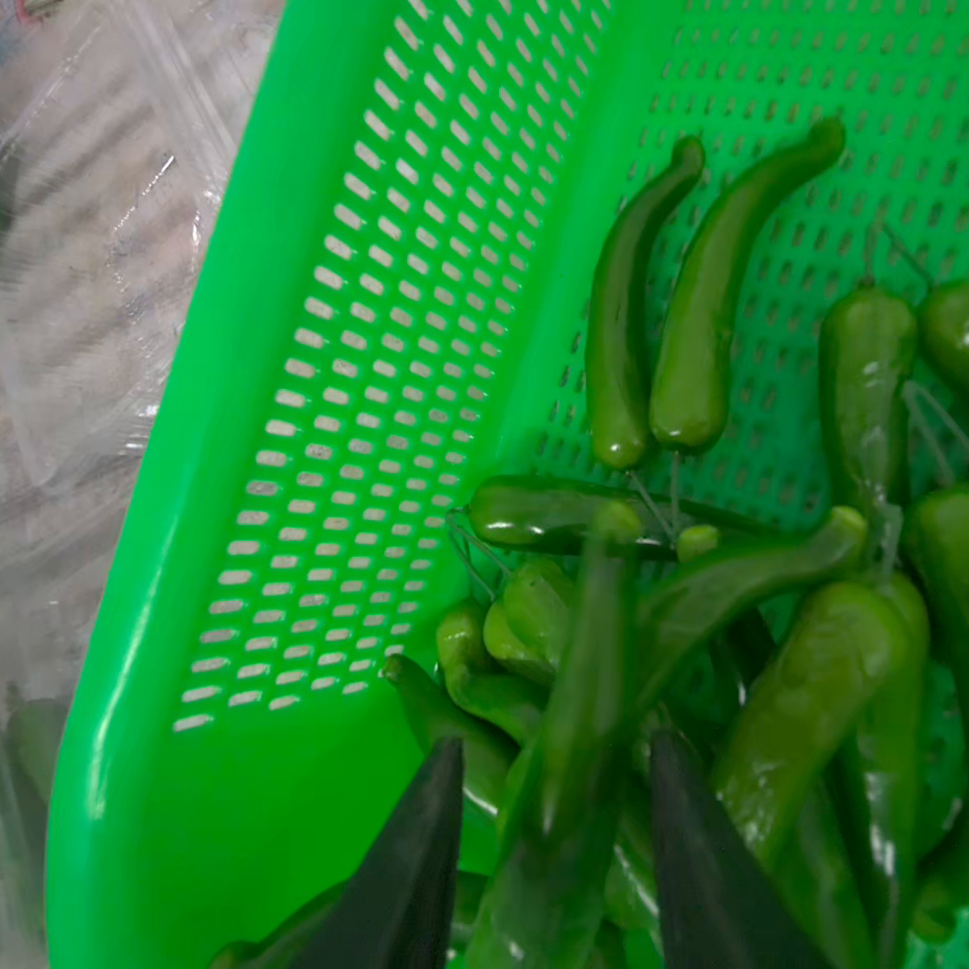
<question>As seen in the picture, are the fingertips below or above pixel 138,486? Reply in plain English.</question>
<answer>In the picture, the fingertips are below pixel 138,486.</answer>
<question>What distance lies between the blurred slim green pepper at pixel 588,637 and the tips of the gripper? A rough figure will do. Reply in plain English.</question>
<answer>Measured at the fingertips, my distance to the blurred slim green pepper at pixel 588,637 is 2 cm.</answer>
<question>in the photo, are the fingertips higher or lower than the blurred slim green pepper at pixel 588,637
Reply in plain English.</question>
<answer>The fingertips are lower in the photo.</answer>
